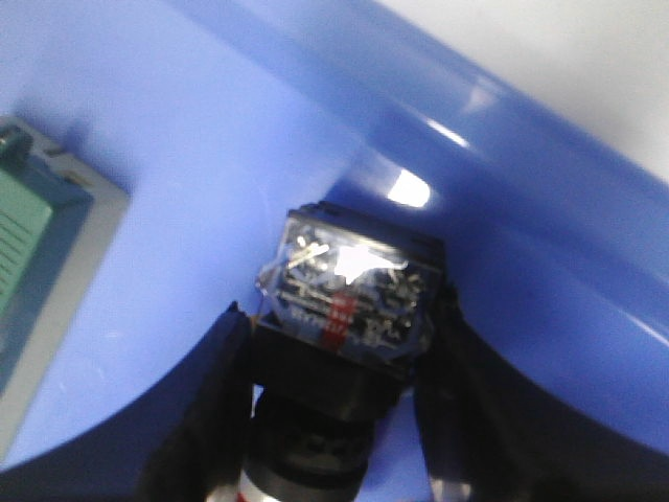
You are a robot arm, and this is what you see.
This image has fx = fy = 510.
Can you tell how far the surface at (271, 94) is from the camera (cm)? 13.6 cm
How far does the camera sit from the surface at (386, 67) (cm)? 10.4 cm
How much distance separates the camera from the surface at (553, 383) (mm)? 131 mm
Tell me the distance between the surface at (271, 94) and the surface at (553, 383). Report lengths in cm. 10.4 cm
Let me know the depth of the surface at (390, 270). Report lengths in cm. 10.3 cm
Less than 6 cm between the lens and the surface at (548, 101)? no
